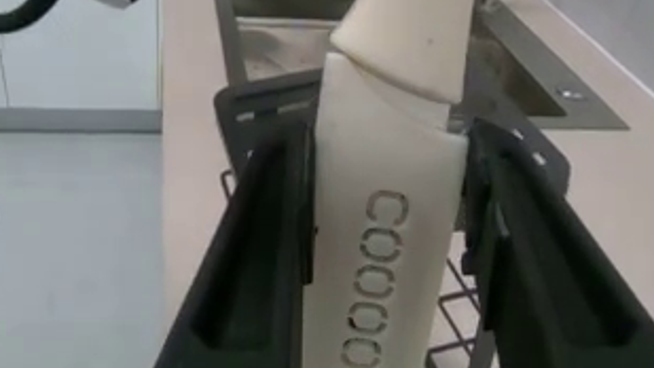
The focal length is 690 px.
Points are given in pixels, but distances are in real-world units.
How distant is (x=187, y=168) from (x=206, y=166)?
0.055 ft

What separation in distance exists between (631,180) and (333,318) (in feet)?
1.79

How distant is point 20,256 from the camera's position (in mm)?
1480

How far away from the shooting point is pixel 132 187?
5.481 ft

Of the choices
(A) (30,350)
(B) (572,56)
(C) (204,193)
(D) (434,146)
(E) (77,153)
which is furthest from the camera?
(E) (77,153)

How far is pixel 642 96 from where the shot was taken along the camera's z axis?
0.73m

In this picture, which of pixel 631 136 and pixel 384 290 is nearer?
pixel 384 290

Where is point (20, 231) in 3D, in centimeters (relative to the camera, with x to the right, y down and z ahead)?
(-67.6, 10.4, 153.3)

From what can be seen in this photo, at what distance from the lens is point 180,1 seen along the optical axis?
2.933 ft

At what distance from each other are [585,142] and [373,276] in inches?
22.89

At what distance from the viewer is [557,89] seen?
745 mm

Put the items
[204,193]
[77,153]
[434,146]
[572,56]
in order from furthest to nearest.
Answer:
[77,153], [572,56], [204,193], [434,146]

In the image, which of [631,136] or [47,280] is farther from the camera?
[47,280]

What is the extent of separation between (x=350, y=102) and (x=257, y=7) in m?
0.84

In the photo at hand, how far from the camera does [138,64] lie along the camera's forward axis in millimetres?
1658

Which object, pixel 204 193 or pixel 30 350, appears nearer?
pixel 204 193

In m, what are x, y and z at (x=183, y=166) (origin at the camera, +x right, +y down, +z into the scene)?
(-0.127, -0.016, 0.610)

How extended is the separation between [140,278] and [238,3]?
0.74 metres

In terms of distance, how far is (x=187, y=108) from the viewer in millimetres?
686

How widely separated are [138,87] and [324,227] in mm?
1661

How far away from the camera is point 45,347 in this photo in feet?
4.30

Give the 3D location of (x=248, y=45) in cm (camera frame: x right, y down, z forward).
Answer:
(-9.4, -16.6, 82.2)

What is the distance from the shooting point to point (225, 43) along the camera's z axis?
2.639ft
